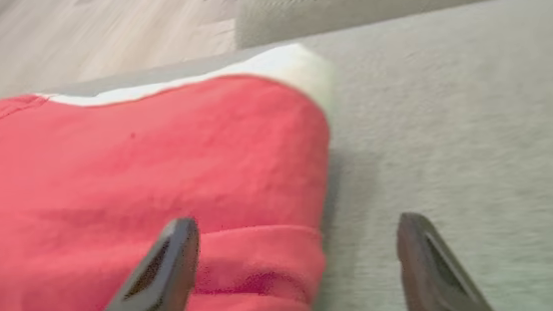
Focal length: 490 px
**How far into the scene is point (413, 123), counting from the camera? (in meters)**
0.197

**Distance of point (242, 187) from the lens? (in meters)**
0.141

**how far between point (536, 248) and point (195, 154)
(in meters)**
0.105

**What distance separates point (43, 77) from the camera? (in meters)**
1.360

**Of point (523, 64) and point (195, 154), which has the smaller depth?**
point (195, 154)

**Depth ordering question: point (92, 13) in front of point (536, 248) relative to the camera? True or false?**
False.

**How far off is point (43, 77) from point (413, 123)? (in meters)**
1.364

